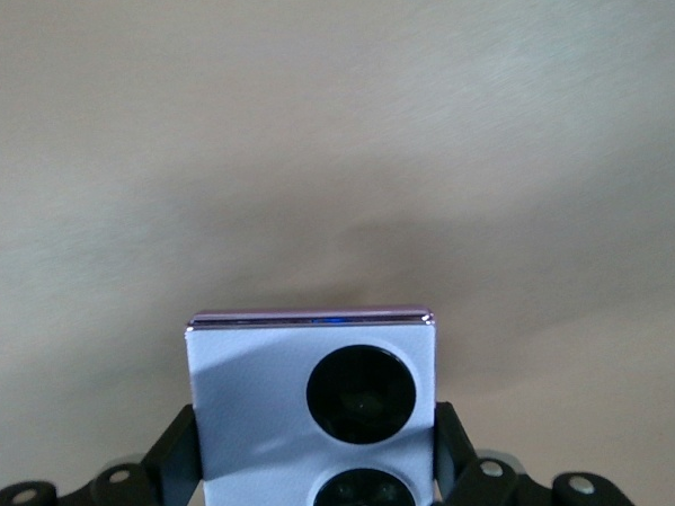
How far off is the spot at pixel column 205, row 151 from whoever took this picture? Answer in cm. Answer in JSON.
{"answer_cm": 20.6}

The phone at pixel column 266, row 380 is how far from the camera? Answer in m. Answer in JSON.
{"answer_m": 0.130}

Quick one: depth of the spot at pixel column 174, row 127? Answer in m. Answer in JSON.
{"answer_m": 0.204}

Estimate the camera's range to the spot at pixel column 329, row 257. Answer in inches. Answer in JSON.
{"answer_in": 8.4}

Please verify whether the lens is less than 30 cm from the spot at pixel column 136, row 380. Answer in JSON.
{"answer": true}

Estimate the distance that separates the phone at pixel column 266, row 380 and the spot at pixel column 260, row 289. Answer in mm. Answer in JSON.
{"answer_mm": 93}

